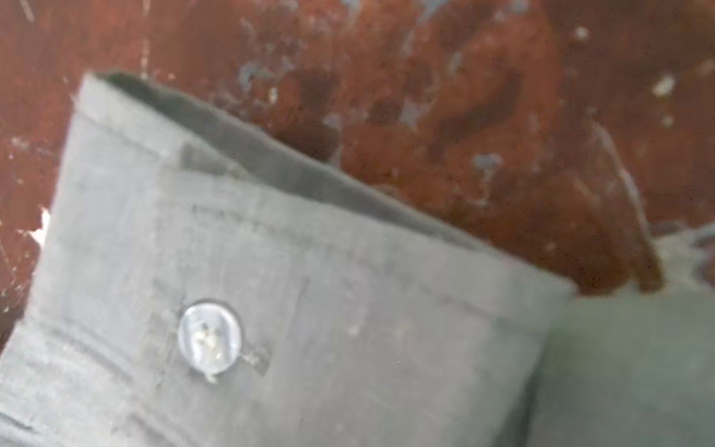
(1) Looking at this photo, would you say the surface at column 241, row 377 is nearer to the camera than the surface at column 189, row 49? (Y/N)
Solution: Y
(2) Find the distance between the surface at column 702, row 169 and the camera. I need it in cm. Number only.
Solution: 9.4
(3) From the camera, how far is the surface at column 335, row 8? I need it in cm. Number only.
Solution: 10.4
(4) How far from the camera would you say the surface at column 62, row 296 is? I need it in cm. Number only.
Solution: 10.1
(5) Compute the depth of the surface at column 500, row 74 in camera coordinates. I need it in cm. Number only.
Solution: 9.9
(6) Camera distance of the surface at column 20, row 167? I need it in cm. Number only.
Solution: 12.5
